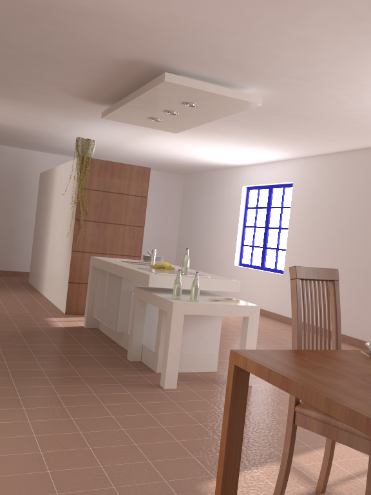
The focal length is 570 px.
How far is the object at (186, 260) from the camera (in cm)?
500.8
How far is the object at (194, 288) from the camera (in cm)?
441.1
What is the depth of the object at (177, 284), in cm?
444.3
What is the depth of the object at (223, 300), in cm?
472.3
